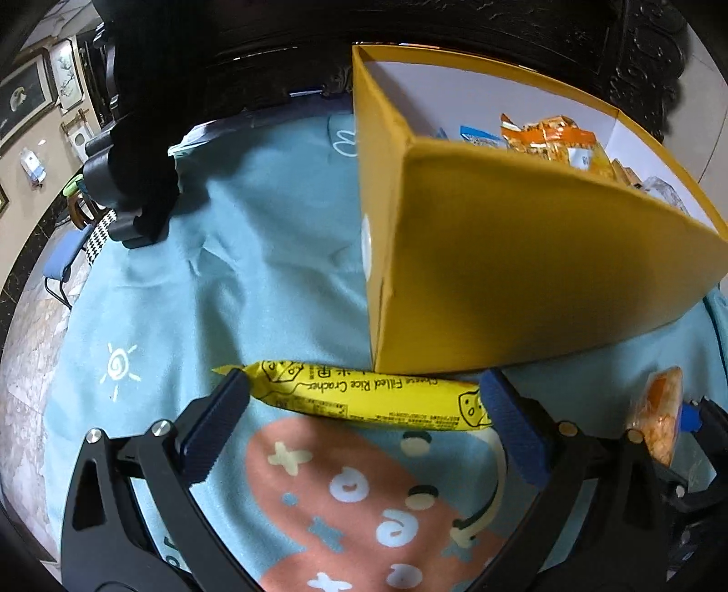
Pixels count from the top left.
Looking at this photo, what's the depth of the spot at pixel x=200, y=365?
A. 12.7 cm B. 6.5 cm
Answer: A
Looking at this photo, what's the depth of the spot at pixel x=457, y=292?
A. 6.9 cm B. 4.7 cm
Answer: A
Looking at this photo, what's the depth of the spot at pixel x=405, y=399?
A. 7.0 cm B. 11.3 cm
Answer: B
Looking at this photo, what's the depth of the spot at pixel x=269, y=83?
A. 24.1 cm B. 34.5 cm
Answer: A
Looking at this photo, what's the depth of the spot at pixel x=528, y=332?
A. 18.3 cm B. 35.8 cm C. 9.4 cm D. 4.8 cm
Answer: C
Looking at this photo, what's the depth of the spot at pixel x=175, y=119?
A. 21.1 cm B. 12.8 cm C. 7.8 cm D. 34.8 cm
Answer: A
